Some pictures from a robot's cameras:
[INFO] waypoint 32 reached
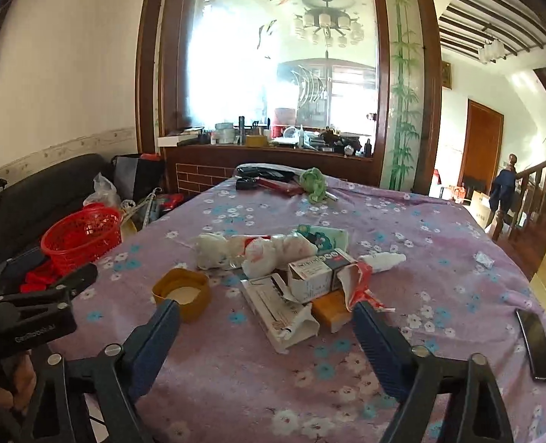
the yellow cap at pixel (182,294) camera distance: 28.2 cm
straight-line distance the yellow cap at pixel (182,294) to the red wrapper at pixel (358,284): 22.1 cm
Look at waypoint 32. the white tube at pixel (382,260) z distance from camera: 33.6 cm
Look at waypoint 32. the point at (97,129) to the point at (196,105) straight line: 75.4 cm
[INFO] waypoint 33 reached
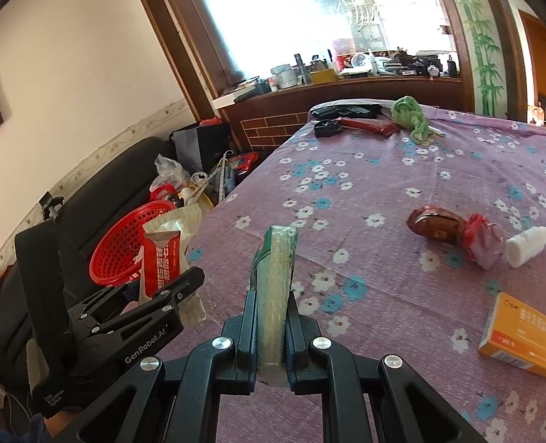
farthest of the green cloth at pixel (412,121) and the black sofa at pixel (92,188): The black sofa
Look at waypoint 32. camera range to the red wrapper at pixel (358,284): 24.0 cm
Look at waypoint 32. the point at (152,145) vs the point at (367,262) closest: The point at (367,262)
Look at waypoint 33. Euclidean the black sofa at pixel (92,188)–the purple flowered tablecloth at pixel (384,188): 132.4 cm
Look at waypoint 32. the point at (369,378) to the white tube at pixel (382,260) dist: 20.0 cm
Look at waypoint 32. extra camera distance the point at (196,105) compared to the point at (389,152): 33.9 cm
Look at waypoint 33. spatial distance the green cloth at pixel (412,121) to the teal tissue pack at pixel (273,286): 48.7 cm
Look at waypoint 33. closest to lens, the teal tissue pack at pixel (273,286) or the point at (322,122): The teal tissue pack at pixel (273,286)
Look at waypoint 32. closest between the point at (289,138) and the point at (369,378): The point at (369,378)
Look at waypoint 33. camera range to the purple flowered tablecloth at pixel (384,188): 30.1 cm
